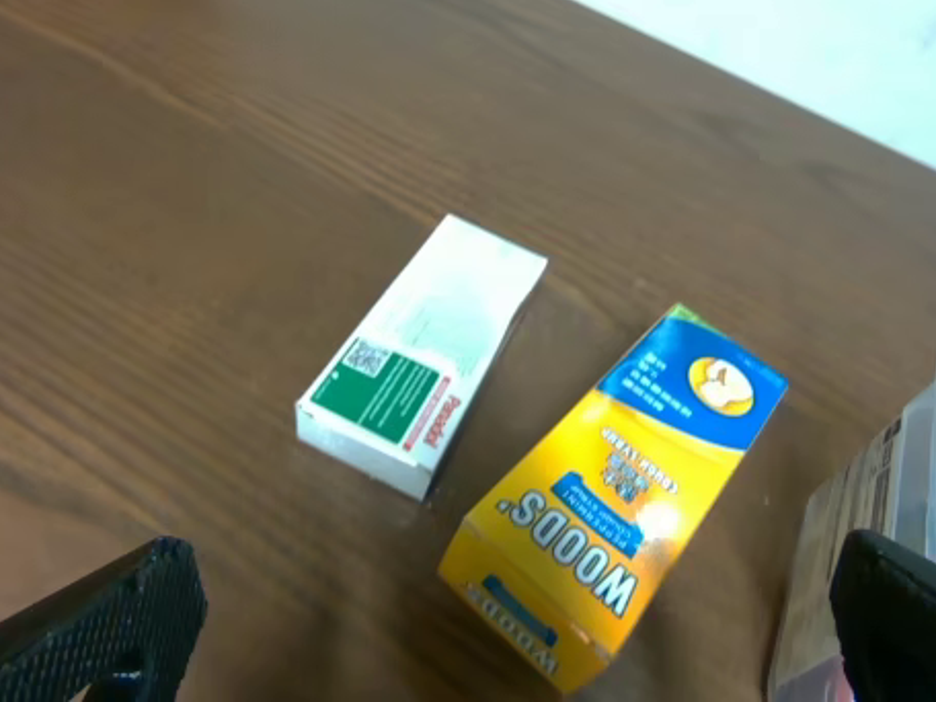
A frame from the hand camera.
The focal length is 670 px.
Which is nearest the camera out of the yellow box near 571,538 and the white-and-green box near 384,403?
The yellow box.
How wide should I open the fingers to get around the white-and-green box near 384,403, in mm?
50 millimeters.
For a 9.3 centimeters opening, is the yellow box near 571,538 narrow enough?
Yes.
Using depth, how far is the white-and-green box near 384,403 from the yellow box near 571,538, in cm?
7.9 centimeters.
